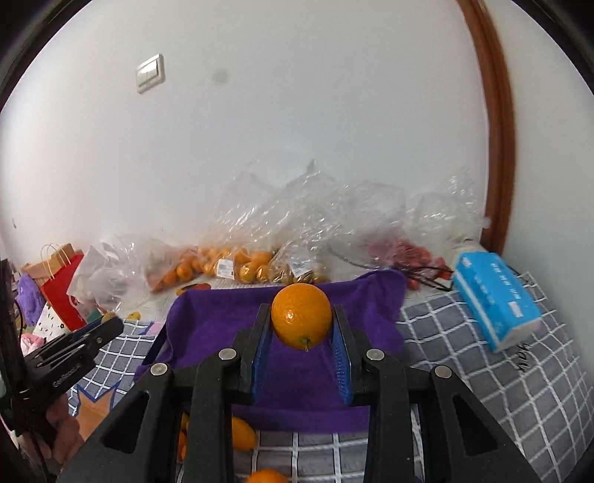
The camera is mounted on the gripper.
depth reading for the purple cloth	342 mm.
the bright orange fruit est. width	29 mm.
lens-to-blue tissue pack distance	210 mm.
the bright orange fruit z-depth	101 mm.
